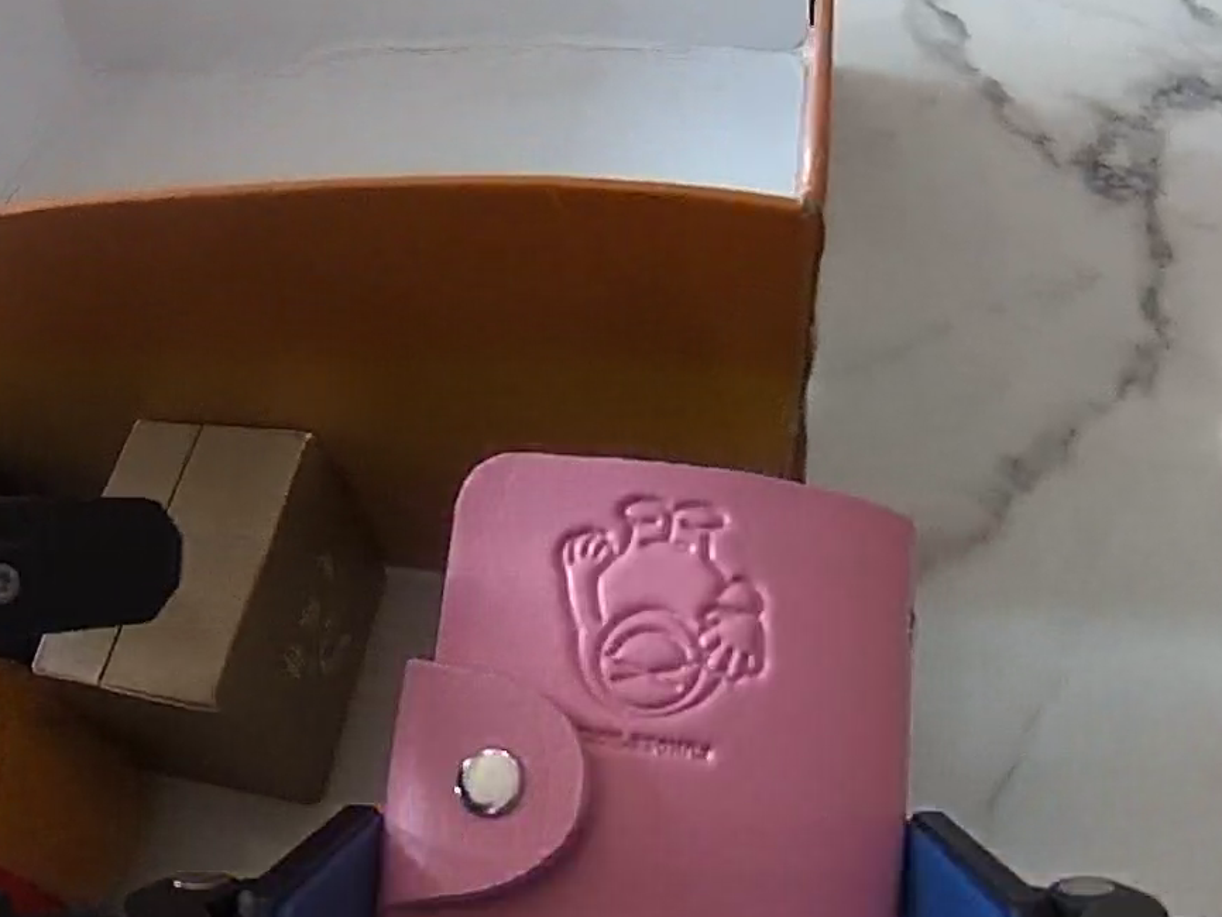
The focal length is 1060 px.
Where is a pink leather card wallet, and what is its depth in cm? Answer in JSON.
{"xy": [645, 810], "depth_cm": 12.9}
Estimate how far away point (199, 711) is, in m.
0.17
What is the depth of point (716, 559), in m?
0.14
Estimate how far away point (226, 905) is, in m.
0.09
